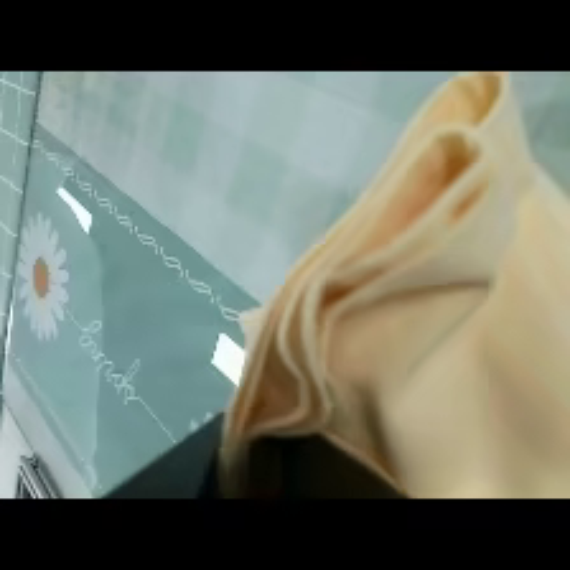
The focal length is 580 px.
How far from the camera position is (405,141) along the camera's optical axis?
0.868 feet

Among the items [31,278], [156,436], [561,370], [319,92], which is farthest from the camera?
[31,278]

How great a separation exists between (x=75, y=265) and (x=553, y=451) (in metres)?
0.45

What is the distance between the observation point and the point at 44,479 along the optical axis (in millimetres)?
656

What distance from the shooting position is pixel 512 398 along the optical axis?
0.23 meters

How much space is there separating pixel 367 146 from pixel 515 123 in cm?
7.0

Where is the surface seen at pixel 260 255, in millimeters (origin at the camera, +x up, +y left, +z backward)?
(36, -8, -348)

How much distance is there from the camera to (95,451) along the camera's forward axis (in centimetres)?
55.1

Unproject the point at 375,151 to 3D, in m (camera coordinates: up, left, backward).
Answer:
(0.079, -0.061, -0.279)

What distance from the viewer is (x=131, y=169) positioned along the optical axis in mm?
462

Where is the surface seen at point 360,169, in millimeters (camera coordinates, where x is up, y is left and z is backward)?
(73, -55, -287)

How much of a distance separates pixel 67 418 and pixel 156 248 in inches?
9.90

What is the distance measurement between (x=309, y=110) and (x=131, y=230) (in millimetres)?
204

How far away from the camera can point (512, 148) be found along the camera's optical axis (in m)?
0.23

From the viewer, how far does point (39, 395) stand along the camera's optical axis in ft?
2.15

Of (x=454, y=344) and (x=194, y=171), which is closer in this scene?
(x=454, y=344)

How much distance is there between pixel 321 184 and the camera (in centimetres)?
30.6

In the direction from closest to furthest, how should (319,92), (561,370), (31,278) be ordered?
(561,370)
(319,92)
(31,278)

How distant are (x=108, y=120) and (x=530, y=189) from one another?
361mm

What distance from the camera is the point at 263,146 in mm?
341

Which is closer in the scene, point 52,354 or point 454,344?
point 454,344

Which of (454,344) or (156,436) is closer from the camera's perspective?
(454,344)

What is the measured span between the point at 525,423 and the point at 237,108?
241 mm
